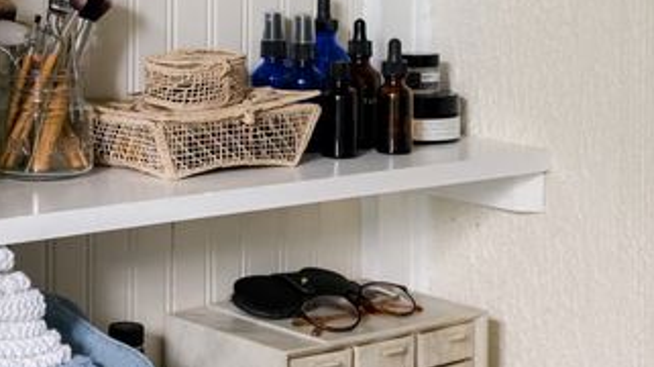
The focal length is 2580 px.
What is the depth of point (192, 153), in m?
2.14
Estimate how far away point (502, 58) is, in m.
2.40
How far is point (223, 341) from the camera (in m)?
2.23
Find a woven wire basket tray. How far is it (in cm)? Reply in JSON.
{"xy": [202, 133], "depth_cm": 215.4}
